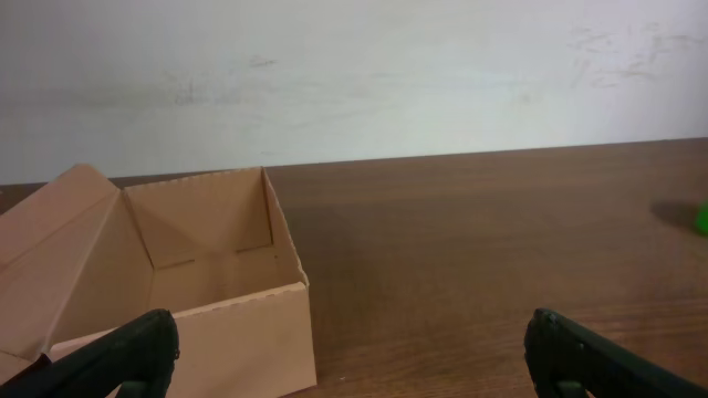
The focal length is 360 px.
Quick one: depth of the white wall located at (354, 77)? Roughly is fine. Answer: 58 centimetres
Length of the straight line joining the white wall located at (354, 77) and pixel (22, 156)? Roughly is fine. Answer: 54 centimetres
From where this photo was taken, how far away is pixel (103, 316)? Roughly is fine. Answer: 25 centimetres
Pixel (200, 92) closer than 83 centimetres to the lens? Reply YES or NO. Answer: YES
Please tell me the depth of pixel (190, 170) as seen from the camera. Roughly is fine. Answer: 61 centimetres
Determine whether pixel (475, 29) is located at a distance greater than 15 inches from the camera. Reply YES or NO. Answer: YES
